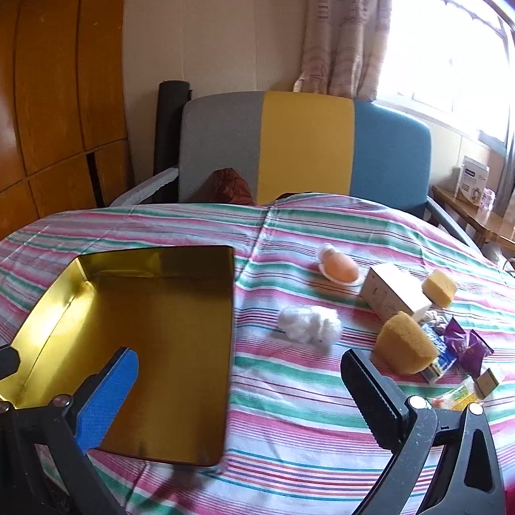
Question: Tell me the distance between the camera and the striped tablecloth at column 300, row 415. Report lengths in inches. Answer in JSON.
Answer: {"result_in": 7.9}

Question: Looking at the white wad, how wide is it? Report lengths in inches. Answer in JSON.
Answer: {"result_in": 1.8}

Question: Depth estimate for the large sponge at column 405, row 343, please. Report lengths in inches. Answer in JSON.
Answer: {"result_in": 8.2}

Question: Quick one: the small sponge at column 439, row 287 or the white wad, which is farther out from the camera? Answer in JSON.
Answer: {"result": "small sponge"}

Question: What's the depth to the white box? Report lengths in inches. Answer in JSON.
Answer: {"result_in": 10.9}

